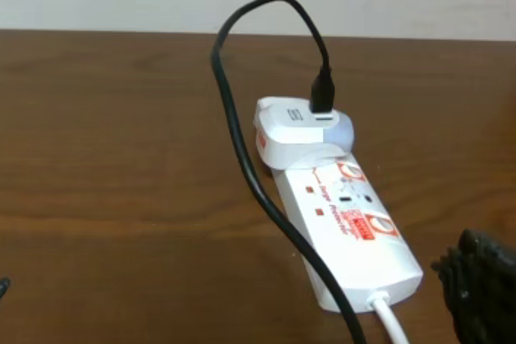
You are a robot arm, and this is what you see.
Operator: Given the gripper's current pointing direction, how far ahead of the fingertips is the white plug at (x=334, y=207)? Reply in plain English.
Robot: The white plug at (x=334, y=207): 18.7 cm.
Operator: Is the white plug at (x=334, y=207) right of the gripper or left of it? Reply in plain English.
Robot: The white plug at (x=334, y=207)? right.
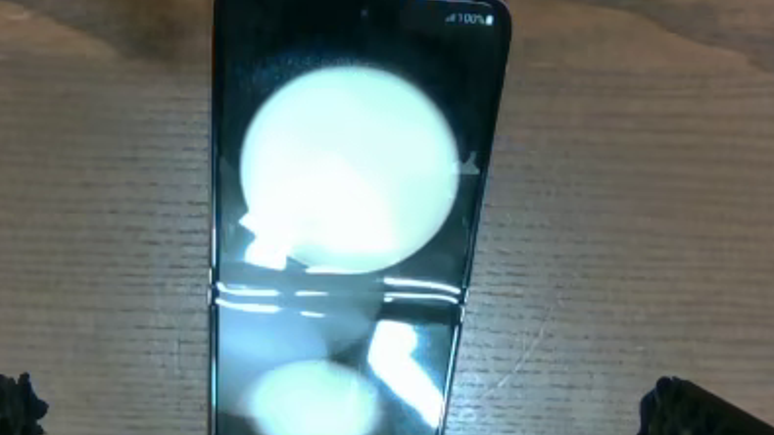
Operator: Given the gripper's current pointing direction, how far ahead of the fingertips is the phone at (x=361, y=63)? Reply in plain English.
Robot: The phone at (x=361, y=63): 7.9 cm.
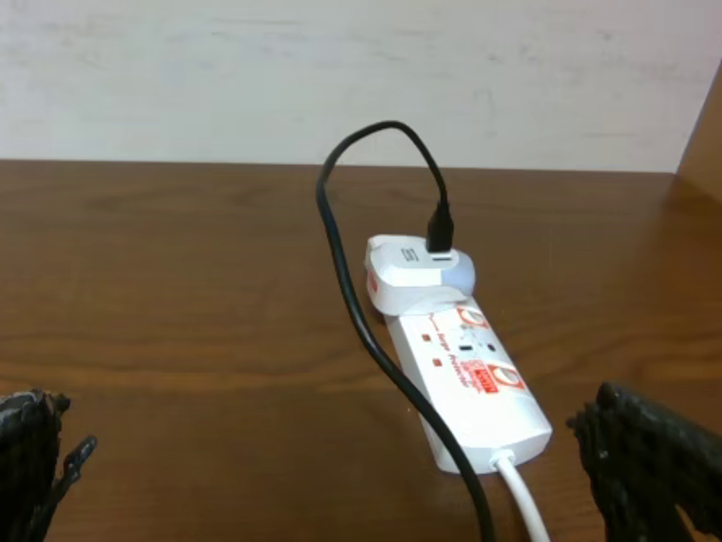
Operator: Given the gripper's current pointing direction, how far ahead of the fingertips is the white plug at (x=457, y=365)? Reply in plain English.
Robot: The white plug at (x=457, y=365): 18.1 cm.
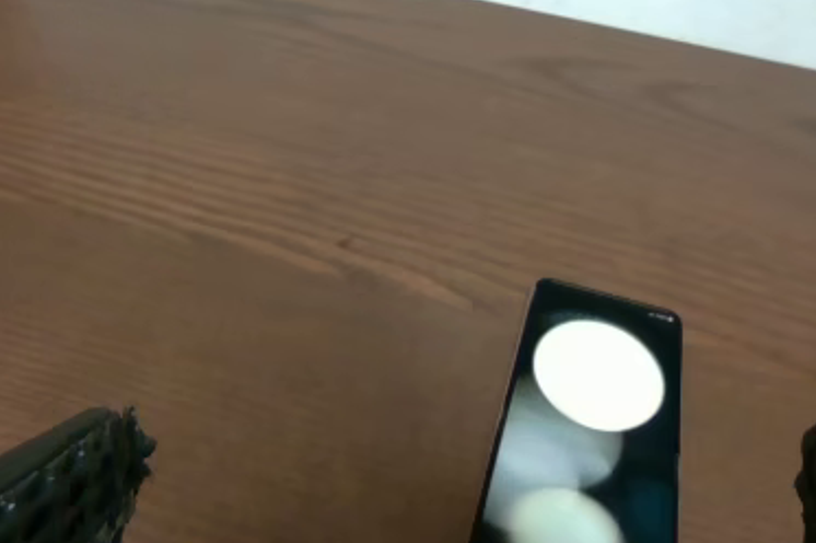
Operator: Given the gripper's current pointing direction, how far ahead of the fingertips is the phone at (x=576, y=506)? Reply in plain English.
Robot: The phone at (x=576, y=506): 10.5 cm.
